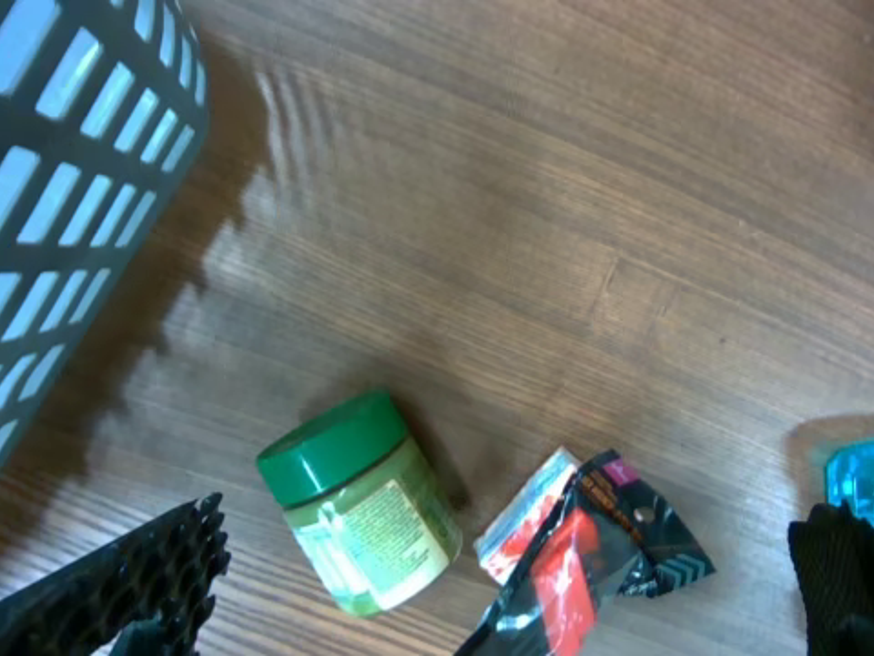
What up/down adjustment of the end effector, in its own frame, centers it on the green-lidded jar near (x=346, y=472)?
down 8.9 cm
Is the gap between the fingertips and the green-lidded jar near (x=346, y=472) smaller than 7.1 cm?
nope
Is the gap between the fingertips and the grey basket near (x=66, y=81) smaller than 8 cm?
nope
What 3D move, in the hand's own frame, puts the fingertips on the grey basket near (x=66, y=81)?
left 11.3 cm, up 6.3 cm and forward 9.2 cm
